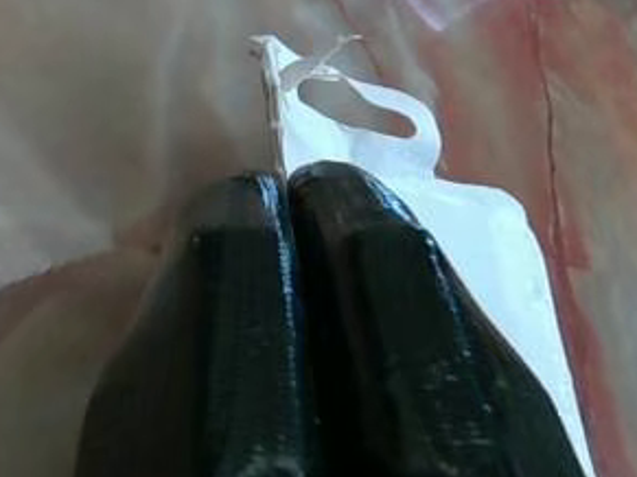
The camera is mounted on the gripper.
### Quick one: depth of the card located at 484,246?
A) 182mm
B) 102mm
A)

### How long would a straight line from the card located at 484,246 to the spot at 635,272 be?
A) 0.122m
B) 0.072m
B)

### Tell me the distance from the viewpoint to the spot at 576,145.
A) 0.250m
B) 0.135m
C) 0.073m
A)

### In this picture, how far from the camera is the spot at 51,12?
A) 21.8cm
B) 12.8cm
B)

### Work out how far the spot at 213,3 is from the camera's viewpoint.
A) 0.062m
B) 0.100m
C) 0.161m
C)

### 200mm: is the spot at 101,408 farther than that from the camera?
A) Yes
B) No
B)

